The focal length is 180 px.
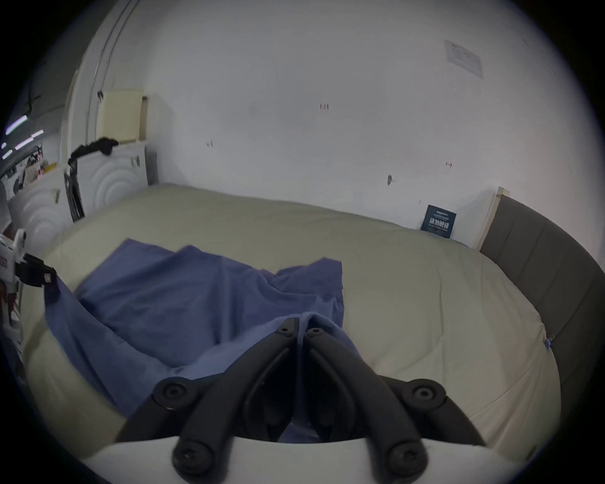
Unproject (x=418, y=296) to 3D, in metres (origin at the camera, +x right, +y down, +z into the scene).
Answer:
(0.253, 0.117, 0.326)

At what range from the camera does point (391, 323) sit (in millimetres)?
267

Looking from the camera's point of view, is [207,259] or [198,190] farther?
[198,190]

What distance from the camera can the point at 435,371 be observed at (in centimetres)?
17.7

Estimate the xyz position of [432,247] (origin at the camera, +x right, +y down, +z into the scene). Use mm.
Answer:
(482, 19, 551)

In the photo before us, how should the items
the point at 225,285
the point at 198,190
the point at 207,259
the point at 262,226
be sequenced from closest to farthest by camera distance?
the point at 225,285, the point at 207,259, the point at 262,226, the point at 198,190

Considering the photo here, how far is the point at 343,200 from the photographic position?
0.814 m

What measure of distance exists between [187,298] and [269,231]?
315 millimetres

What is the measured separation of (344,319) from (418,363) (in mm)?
145

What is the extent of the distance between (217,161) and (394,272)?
1.024 meters

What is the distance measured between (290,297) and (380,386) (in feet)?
0.759

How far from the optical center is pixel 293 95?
0.641 metres

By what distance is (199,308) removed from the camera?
0.744 ft

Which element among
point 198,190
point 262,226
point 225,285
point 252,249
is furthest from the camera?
point 198,190

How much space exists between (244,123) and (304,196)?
19.73 inches

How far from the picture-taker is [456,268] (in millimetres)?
428

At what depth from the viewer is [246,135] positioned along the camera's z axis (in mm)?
786

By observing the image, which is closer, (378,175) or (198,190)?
(378,175)

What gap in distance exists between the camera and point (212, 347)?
18.3 cm

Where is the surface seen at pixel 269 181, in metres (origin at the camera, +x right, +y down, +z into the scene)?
(-0.166, -0.308, 0.866)

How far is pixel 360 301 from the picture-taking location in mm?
310

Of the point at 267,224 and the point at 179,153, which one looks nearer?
the point at 267,224

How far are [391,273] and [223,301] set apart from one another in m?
0.365
